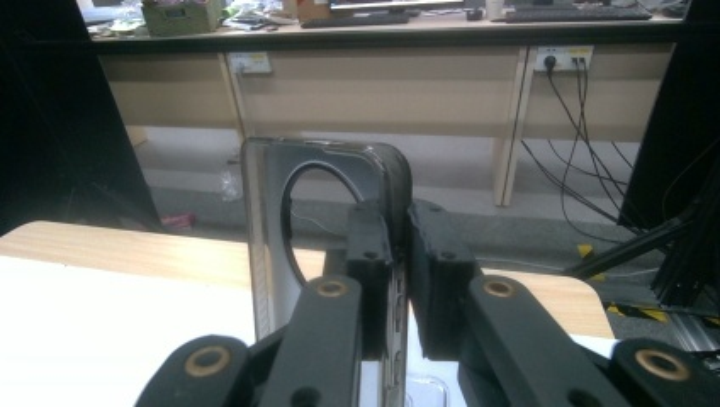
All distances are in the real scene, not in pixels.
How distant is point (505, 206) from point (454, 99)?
56.0 centimetres

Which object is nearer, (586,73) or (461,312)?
(461,312)

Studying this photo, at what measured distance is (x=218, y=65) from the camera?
1.564 meters

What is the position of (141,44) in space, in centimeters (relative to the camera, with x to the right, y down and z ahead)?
(-74.1, -54.2, 124.5)

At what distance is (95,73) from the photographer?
117.6 cm

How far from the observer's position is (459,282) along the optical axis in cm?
7.7

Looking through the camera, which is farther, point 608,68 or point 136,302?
point 608,68

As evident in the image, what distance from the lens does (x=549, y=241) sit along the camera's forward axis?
1.449 m

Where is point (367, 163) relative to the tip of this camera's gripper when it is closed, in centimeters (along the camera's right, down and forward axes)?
(-0.6, -2.0, 0.7)

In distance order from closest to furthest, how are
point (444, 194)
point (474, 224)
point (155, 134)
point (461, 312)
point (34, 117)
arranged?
point (461, 312)
point (34, 117)
point (474, 224)
point (444, 194)
point (155, 134)

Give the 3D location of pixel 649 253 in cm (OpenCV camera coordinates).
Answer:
(96.6, 16.5, 122.2)

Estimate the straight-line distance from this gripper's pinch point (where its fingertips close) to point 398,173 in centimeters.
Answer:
1.9

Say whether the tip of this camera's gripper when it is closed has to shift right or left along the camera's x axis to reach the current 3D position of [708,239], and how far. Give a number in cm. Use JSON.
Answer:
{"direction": "right", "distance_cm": 92.3}

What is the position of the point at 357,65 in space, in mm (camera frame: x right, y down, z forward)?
(-9, -548, 1456)

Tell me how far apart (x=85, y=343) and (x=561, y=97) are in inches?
58.57

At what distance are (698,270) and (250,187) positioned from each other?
4.420 ft

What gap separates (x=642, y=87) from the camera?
1243 millimetres

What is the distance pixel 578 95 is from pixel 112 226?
5.964 ft

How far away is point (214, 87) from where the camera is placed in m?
1.633

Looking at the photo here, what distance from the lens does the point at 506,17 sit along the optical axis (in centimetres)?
130.3

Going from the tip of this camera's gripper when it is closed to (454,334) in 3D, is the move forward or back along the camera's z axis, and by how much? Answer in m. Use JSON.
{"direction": "back", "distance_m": 0.033}

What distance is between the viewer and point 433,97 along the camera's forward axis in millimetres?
1463

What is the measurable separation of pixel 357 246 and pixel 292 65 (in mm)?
1569

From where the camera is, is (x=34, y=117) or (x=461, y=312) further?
(x=34, y=117)

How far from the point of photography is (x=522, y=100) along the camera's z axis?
54.16 inches

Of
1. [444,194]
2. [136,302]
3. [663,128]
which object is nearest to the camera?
[136,302]

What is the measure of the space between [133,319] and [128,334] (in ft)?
0.062
